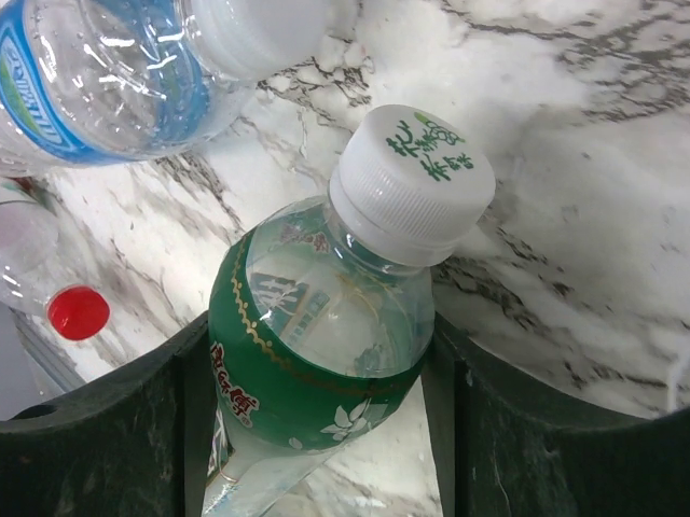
Input: Which is more close to camera, the spot at pixel x=336, y=219 or the spot at pixel x=504, y=431?
Output: The spot at pixel x=504, y=431
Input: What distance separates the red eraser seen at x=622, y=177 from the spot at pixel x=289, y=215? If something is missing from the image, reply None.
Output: None
Input: is there a green bottle here
Reply YES or NO.
Output: YES
